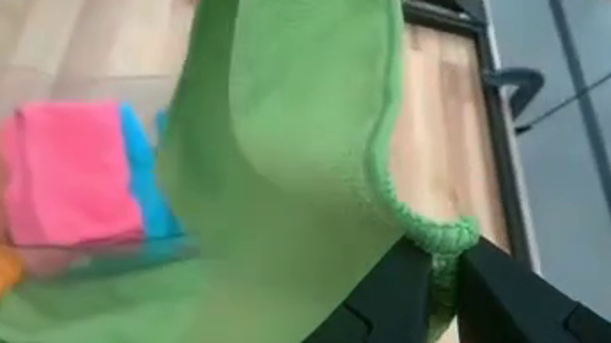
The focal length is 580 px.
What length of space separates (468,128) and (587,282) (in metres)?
1.23

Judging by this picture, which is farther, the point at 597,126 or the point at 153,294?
the point at 597,126

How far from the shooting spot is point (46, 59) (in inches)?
25.67

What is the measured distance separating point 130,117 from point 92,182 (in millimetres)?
88

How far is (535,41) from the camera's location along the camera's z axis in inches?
89.04

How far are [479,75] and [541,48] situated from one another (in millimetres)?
1643

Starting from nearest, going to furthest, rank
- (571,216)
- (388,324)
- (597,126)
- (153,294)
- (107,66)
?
(388,324)
(153,294)
(107,66)
(571,216)
(597,126)

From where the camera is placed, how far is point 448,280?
96mm

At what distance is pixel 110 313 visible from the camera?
0.50 metres

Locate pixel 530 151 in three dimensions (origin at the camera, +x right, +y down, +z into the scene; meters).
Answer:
(0.795, -0.071, 1.932)

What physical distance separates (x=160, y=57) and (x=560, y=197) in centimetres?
157.2

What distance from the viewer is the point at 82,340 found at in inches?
19.35

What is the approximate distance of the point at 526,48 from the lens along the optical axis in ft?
7.29

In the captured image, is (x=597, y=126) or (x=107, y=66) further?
(x=597, y=126)

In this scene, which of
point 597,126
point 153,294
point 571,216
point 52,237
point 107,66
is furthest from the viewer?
point 597,126

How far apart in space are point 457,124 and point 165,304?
1.447 ft

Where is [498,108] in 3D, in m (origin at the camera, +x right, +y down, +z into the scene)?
(0.272, -0.088, 0.773)

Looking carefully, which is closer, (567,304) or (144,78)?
(567,304)

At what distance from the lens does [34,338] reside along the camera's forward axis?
1.602 ft

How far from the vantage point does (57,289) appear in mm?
528

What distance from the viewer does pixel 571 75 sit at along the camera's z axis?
220.9 centimetres

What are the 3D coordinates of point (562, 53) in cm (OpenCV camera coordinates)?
(108.0, -49.6, 226.7)
